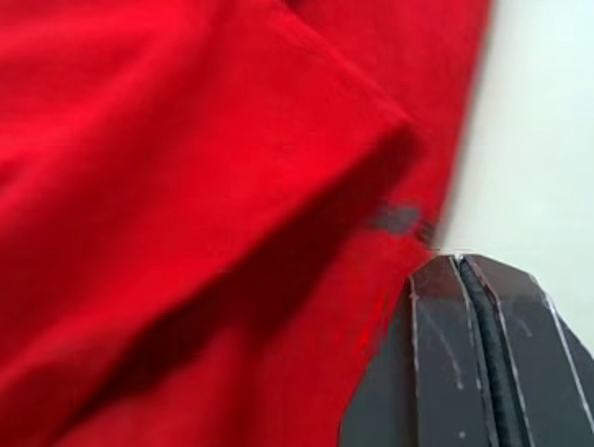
[INFO] the point at column 403, row 67 depth from viewpoint: 11.8 cm
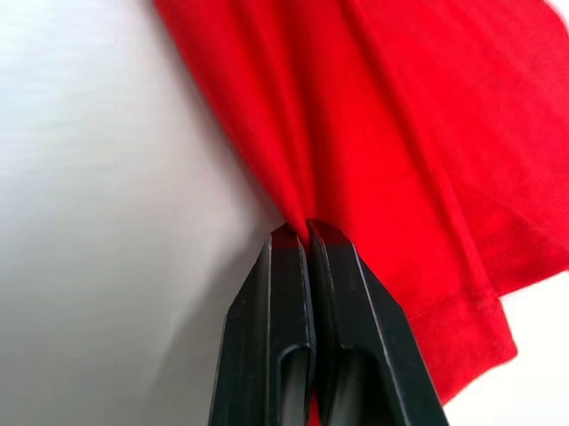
[INFO] the point at column 164, row 31 depth from viewpoint: 9.4 cm
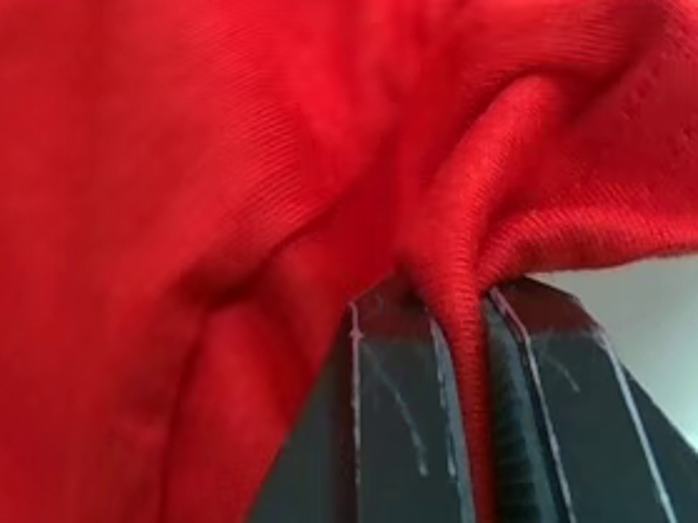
[INFO] the point at column 451, row 446 depth from viewpoint: 6.6 cm
